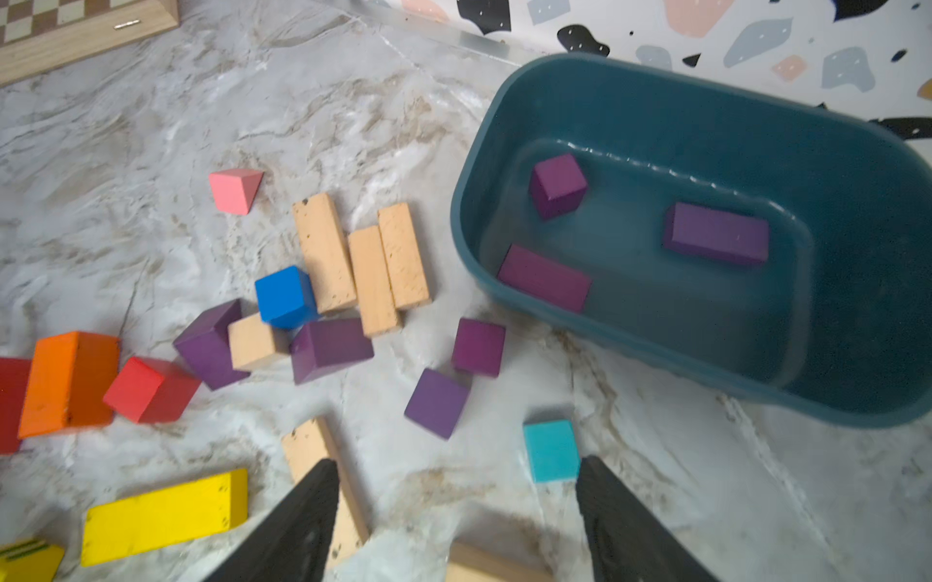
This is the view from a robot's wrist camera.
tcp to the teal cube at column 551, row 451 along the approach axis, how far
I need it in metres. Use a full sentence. Ignoring sideways offset, the teal cube at column 551, row 451 is ahead of the fingertips along the tool axis by 0.070 m.
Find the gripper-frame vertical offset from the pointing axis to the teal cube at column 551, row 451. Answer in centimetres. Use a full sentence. For the arm to point straight at the teal cube at column 551, row 451, its up/down shift in the gripper frame is 7.8 cm down.
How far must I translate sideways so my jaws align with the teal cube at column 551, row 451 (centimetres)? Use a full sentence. The TCP must translate sideways to align with the teal cube at column 551, row 451, by 5.3 cm to the right.
